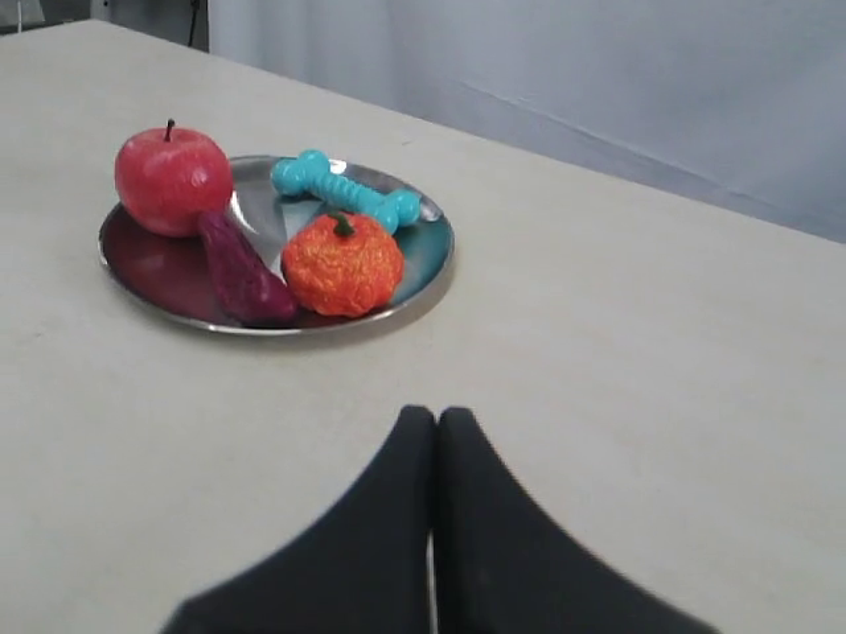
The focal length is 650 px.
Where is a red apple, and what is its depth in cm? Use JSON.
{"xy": [172, 171], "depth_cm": 46.3}
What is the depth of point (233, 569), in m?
0.29
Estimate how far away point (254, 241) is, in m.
0.51
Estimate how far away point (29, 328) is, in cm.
41.1
